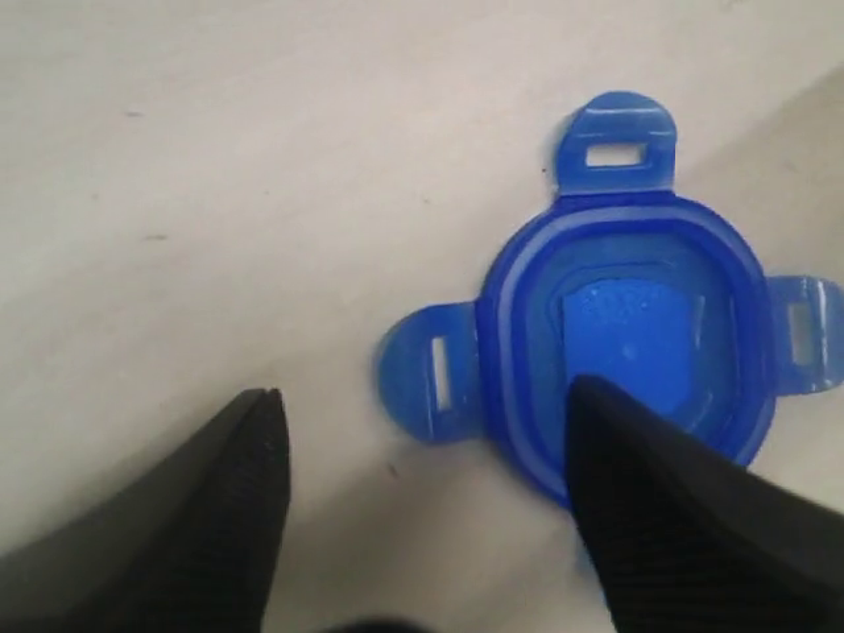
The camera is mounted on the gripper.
**Question:** Camera frame question: should the TCP go up or down to point at the blue lid?
**Answer:** Up, in its own frame.

**Question:** If the gripper were to line up with the blue lid, would it shift left or right?
**Answer:** Going by the photo, right.

**Question:** Does the TCP fall short of the blue lid after 4.4 inches along its heading?
**Answer:** no

